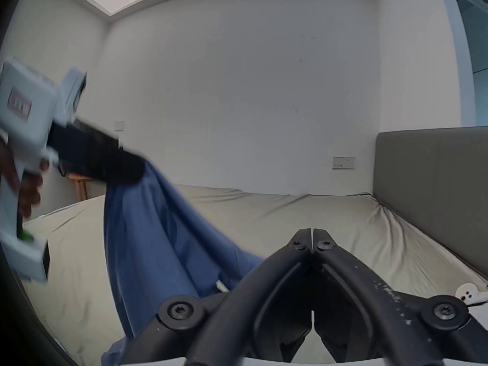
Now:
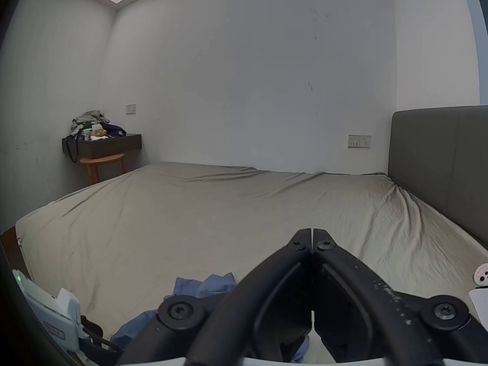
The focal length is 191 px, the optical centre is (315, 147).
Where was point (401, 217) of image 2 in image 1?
[384, 238]
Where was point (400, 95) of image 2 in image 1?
[384, 116]
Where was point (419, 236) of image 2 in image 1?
[401, 258]
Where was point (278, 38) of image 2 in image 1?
[264, 61]
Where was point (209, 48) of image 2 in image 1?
[197, 69]
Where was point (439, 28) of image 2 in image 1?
[421, 50]
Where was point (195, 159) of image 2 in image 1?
[182, 179]
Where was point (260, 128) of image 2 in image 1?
[246, 150]
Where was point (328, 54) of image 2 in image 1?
[313, 77]
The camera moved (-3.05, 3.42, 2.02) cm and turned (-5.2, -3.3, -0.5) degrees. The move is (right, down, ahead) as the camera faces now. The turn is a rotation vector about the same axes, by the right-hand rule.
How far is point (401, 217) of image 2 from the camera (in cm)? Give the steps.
In image 1: (384, 238)
Lens distortion: too large to triangulate
Depth by eye ≈ 75.7 cm
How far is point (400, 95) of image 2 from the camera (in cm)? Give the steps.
In image 1: (384, 116)
Lens distortion: too large to triangulate
Depth by eye ≈ 133.3 cm
